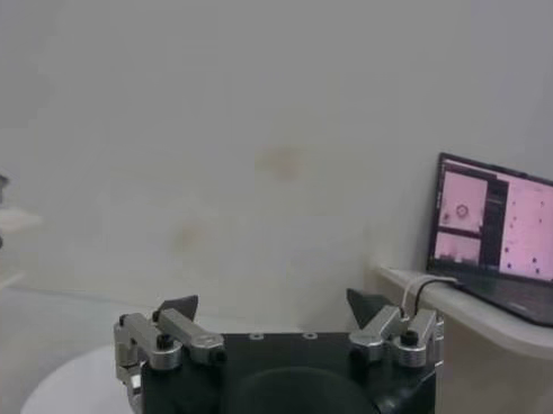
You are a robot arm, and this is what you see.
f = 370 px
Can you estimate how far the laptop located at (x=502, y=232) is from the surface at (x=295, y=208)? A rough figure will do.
0.47 meters
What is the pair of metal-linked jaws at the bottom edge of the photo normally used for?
Gripping and holding objects
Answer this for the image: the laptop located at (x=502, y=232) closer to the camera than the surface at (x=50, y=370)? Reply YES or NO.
NO
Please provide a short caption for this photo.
A robotic gripper faces a plain pale wall, with a laptop on a white surface to the right.
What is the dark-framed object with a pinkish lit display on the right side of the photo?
An open laptop
